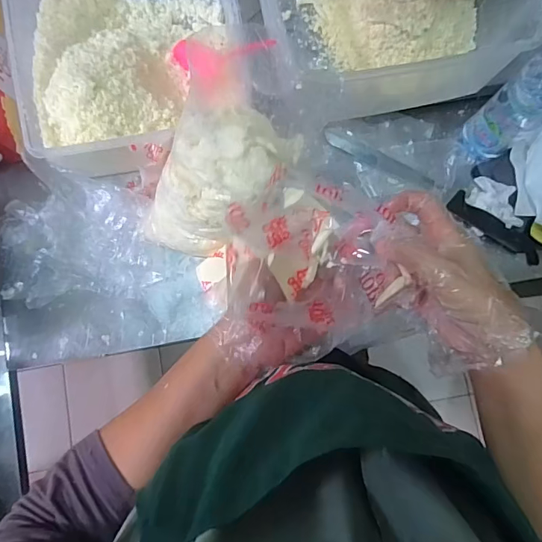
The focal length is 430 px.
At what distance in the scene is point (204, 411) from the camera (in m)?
0.354

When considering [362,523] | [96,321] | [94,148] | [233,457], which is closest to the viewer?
[362,523]

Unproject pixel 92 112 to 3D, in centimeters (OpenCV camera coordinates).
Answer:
(-22.2, -19.7, 51.2)

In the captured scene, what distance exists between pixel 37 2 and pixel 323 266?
0.597 metres

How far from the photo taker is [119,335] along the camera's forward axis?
1.964 feet

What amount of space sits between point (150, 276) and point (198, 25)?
39.0 centimetres

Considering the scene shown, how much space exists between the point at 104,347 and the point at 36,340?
0.099 m

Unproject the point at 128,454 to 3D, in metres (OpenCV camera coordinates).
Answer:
(-0.114, 0.144, 0.339)

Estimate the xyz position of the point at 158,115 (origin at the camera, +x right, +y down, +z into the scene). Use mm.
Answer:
(-148, -204, 546)

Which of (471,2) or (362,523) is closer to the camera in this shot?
(362,523)

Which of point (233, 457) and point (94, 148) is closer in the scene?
point (233, 457)

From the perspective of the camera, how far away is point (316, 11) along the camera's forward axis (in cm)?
58.5

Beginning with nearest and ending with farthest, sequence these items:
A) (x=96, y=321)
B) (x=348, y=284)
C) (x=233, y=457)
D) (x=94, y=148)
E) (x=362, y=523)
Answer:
(x=362, y=523) → (x=233, y=457) → (x=348, y=284) → (x=94, y=148) → (x=96, y=321)

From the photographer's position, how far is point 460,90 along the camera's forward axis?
57.7 centimetres

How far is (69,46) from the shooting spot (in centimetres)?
56.3

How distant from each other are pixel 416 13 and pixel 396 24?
2.9cm

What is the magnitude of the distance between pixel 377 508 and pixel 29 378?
1.234 m

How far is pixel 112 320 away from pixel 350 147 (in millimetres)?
417

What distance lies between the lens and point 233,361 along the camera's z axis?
1.177ft

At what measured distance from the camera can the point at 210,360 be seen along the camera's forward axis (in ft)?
1.168

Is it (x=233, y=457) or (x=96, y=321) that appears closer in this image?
(x=233, y=457)

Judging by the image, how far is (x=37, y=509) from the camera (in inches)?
12.79

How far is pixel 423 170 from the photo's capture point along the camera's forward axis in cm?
61.5
